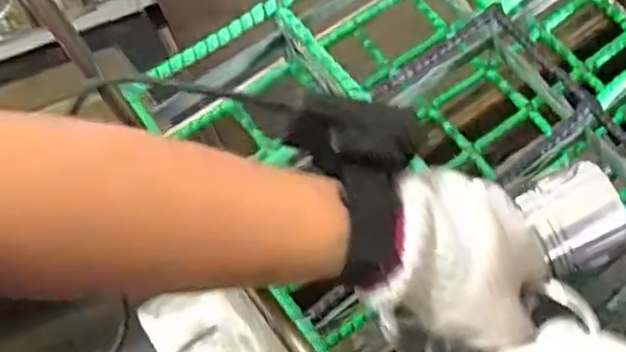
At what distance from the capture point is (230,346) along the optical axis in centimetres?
59.4

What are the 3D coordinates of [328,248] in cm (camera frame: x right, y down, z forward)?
(0.8, 3.4, 31.5)

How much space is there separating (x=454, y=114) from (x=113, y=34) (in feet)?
1.357

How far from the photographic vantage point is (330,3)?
71.0 cm

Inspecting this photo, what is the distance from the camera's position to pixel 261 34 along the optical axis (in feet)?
2.260

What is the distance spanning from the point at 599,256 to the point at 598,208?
0.042 m

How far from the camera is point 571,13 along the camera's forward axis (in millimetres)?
718

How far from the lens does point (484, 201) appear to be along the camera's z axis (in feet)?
1.153

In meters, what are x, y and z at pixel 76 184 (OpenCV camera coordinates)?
(-0.091, 0.005, 0.290)

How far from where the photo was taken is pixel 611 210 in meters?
0.548

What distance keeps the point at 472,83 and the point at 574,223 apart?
8.66 inches

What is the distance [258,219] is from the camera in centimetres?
30.1

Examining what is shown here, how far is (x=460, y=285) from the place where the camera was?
0.325m

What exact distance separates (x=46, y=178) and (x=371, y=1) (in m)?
0.526

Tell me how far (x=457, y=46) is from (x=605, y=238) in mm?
225

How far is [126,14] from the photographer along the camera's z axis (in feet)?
2.822

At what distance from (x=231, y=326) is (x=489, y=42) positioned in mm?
363

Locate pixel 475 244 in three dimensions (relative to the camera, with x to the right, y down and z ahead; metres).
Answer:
(0.080, 0.034, 0.324)
